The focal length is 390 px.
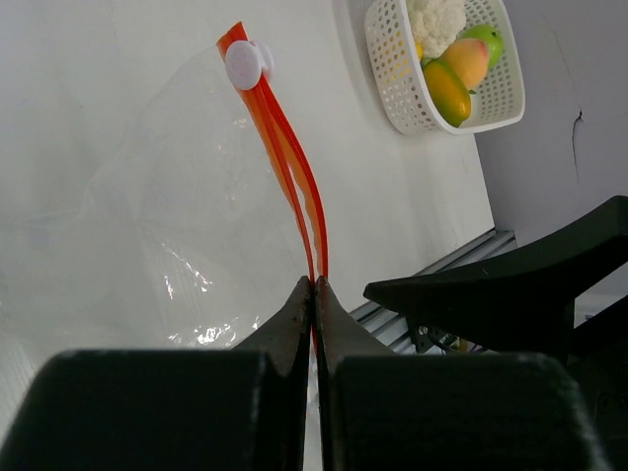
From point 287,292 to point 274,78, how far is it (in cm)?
23.8

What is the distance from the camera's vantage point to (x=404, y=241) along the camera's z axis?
562mm

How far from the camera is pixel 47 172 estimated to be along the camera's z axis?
28.4 centimetres

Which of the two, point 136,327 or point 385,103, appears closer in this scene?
point 136,327

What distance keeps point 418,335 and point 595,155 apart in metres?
0.46

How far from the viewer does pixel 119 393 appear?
3.3cm

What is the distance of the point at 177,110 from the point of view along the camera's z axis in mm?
352

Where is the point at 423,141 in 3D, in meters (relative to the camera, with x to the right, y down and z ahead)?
(0.175, -0.151, 0.618)

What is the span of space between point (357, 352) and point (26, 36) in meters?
0.34

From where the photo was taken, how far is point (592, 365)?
0.15 meters

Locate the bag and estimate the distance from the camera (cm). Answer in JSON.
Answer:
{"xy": [145, 196], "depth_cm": 32.6}

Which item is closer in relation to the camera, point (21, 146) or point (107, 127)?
point (21, 146)

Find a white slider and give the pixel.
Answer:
[244,65]

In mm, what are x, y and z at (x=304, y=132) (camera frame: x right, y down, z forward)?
(-11, -120, 453)

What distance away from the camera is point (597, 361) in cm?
15.3

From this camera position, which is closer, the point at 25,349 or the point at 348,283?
the point at 25,349

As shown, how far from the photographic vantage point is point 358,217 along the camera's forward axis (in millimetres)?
502

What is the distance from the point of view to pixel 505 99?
0.70 meters

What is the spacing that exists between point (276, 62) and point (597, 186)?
1.995ft
